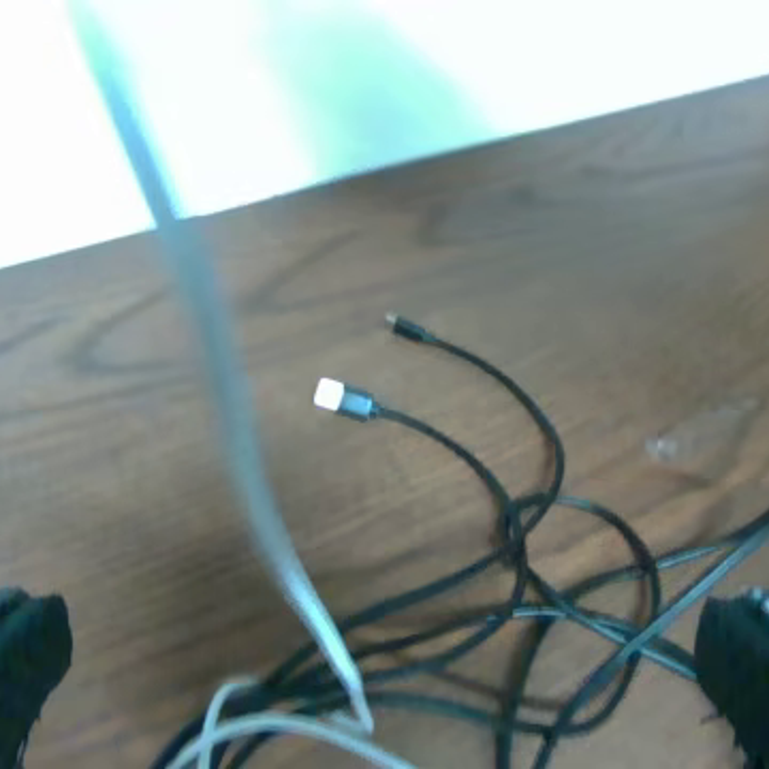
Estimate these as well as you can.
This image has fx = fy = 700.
Before grasping the small plug at (338, 398), should you move the gripper right? (Y/N)
=> N
fingertips to the small plug at (338, 398), forward component along the approach axis only in cm? Digits only.
=> 27
